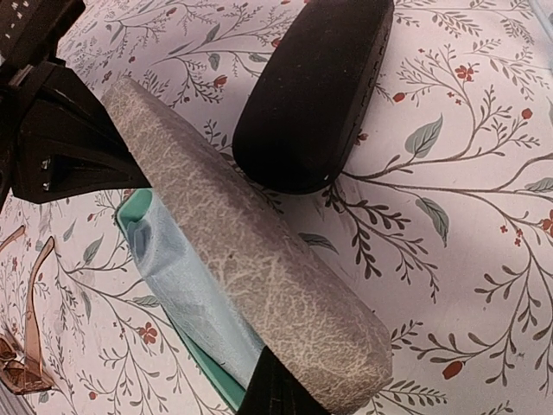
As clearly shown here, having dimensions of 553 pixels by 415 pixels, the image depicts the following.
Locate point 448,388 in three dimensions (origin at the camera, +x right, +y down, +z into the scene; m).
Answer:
(0.083, 0.089, 0.108)

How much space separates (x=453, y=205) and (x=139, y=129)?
0.148 meters

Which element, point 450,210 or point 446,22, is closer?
point 450,210

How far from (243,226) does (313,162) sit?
0.207ft

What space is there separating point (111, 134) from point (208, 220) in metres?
0.086

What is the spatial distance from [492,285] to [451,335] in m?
0.032

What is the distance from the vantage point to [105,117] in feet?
0.407

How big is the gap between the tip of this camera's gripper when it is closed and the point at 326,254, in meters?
0.065

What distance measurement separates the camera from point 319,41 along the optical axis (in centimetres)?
14.0

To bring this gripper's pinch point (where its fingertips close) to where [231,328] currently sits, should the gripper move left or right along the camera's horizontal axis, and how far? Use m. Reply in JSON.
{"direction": "left", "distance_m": 0.023}

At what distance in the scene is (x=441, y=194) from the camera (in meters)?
0.136

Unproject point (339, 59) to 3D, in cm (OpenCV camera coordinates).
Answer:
(3.1, -7.3, 13.3)

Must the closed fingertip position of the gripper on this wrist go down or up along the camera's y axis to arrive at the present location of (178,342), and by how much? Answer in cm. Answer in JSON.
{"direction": "down", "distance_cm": 3.1}

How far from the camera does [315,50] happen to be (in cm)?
13.9

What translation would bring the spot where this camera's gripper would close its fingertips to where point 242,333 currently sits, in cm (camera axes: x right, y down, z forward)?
(-1.8, 0.7, 3.5)

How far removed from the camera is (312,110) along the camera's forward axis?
13.2 cm

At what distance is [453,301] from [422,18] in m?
0.192

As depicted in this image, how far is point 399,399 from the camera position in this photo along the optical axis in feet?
0.374

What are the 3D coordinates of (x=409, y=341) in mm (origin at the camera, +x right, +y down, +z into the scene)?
(63, 65, 122)

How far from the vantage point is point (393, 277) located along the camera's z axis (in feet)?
0.437

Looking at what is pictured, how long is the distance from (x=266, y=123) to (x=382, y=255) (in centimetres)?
8.7

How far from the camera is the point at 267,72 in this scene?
0.153 m

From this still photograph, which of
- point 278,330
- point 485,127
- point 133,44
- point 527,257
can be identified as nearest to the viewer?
point 278,330

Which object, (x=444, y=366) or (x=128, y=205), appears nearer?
(x=444, y=366)

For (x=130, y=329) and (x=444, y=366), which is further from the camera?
(x=130, y=329)

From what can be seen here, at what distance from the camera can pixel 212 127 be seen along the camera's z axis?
7.69 inches

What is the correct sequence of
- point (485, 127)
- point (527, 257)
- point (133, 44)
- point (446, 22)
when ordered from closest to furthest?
point (527, 257)
point (485, 127)
point (446, 22)
point (133, 44)
